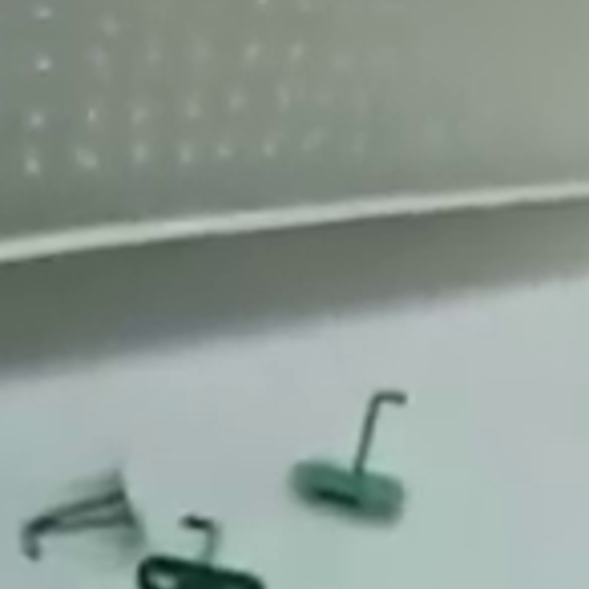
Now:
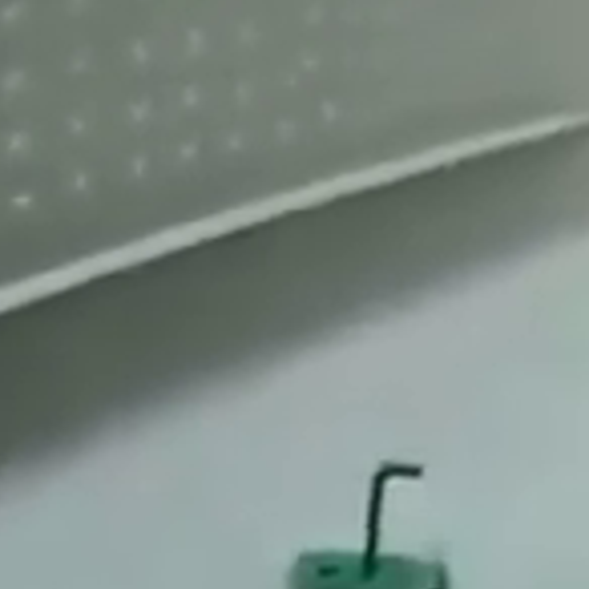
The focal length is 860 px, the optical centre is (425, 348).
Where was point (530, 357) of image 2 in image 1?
[525, 359]
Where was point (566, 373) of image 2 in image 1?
[554, 377]
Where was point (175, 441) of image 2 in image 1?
[223, 363]
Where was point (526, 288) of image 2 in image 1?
[535, 309]
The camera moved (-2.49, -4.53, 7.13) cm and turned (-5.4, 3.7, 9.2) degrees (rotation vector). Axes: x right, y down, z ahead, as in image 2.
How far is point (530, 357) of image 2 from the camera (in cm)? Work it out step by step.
In image 1: (525, 359)
Lens distortion: small
Corrected for the turn = (525, 359) rotated by (5.4, -3.7, -9.2) degrees = (464, 267)
Disparity in y = 267 - 357 = -90 px
Pixels from centre = 267 - 348 = -81 px
Depth = (focal length * move down - pixels from centre * move ahead) / disparity = (860 * (-4.53) - (-81) * 7.13) / (-90) = (-3895.8 - (-577.53)) / (-90) = -3318.27 / (-90) = 36.9 cm
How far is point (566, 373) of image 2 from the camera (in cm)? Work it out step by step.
In image 1: (554, 377)
Lens distortion: small
Corrected for the turn = (554, 377) rotated by (5.4, -3.7, -9.2) degrees = (495, 280)
Disparity in y = 280 - 373 = -93 px
Pixels from centre = 280 - 348 = -68 px
Depth = (focal length * move down - pixels from centre * move ahead) / disparity = (860 * (-4.53) - (-68) * 7.13) / (-93) = (-3895.8 - (-484.84)) / (-93) = -3410.96 / (-93) = 36.7 cm
